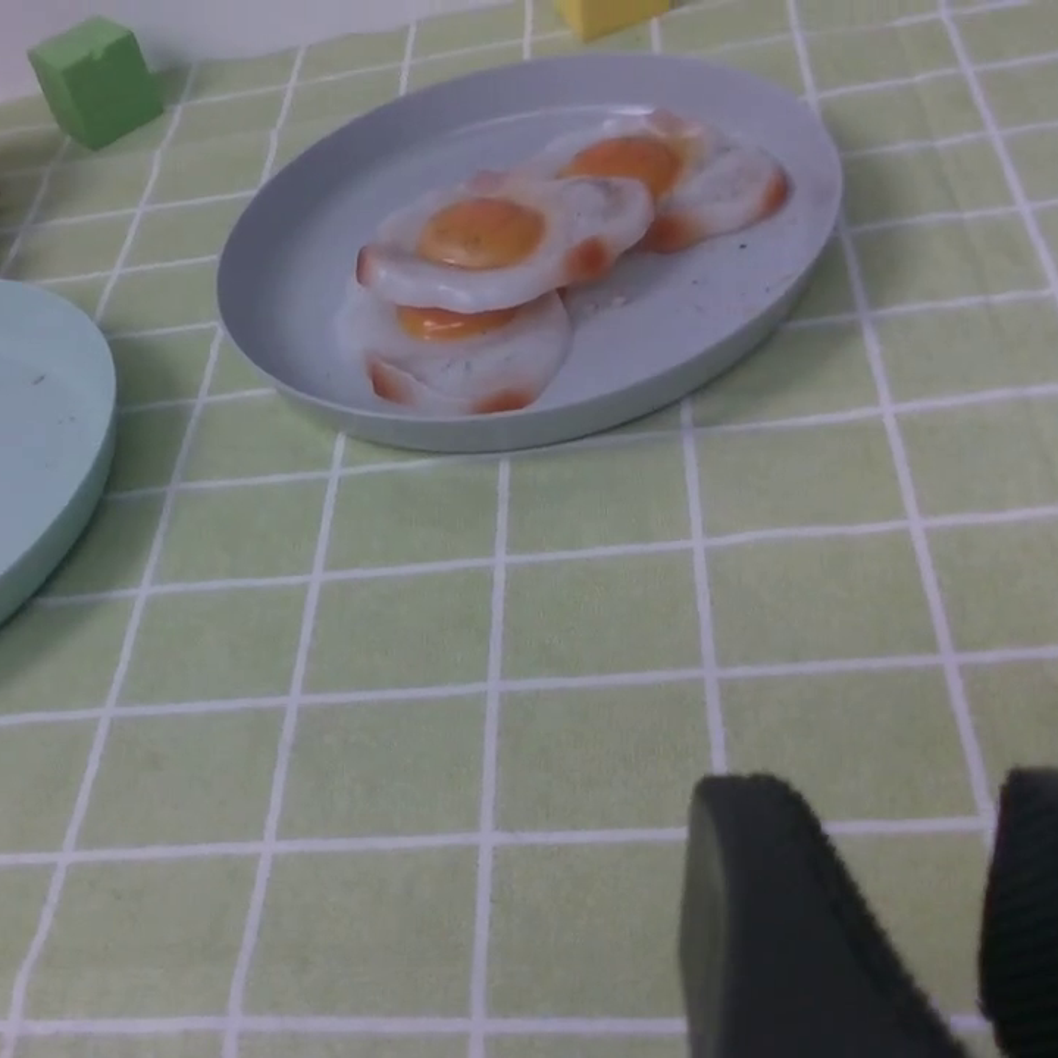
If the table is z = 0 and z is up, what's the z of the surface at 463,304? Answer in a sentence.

Its height is 2.0 centimetres.

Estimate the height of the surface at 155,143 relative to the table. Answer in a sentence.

Its height is 0.0 centimetres.

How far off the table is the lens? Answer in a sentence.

The camera is at 23.6 centimetres.

